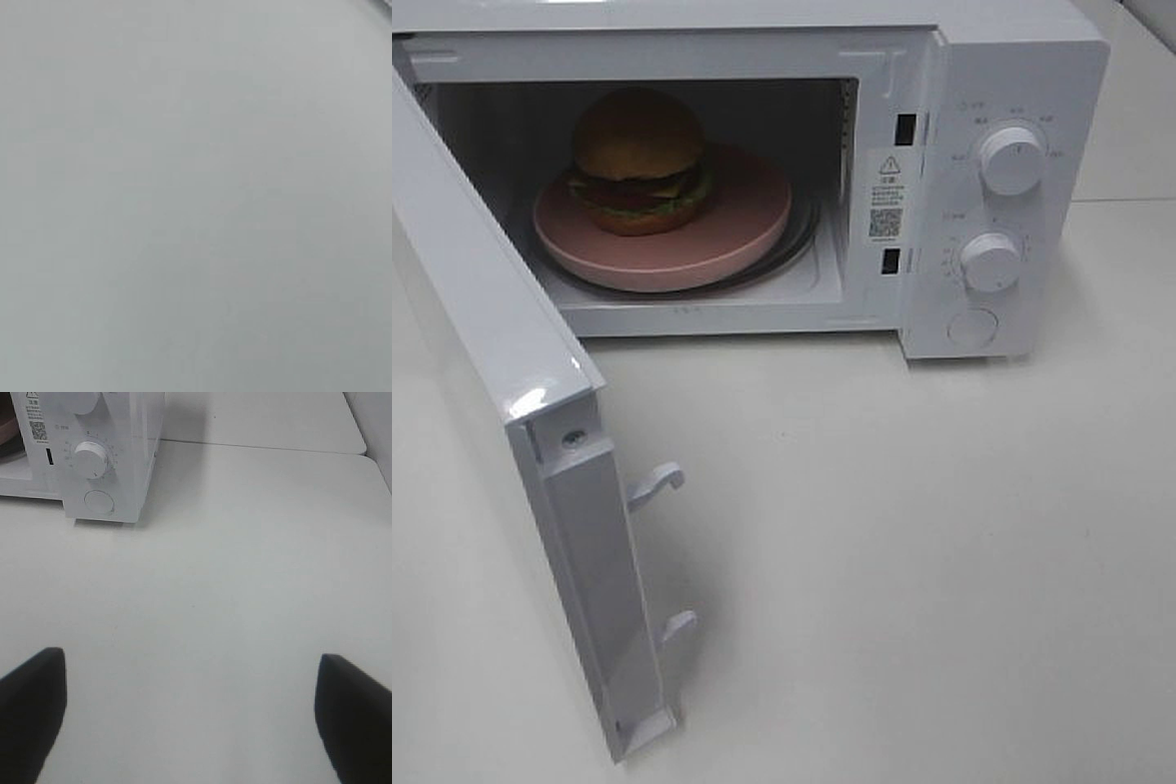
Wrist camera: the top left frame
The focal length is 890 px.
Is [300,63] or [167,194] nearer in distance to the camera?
[167,194]

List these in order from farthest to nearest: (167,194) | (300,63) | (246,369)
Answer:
1. (300,63)
2. (167,194)
3. (246,369)

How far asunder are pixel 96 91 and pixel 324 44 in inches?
4.95

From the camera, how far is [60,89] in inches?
18.42

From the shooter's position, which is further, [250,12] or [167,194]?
[250,12]

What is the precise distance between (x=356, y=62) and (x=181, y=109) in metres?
0.100

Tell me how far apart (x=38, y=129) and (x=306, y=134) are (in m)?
0.133

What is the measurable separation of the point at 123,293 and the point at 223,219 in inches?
2.22

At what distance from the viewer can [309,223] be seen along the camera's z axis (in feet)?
1.366

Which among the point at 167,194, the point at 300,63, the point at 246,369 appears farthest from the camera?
the point at 300,63

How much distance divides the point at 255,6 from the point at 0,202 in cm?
17.9

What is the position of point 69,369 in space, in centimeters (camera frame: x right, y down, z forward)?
(-5.0, 6.9, 38.2)

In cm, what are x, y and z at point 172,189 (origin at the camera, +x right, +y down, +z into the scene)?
(-1.1, -0.4, 43.0)

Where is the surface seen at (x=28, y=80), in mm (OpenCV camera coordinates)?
(-87, -61, 473)

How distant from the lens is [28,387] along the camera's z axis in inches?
14.88

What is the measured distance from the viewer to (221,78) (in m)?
0.470

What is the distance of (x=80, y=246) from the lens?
0.414m

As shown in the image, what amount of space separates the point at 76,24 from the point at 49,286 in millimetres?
161

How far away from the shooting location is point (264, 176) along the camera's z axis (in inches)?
17.03

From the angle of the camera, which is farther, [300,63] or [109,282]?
[300,63]

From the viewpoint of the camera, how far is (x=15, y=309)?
15.67 inches

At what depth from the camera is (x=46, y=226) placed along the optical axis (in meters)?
0.421

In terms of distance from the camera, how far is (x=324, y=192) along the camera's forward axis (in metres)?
0.426
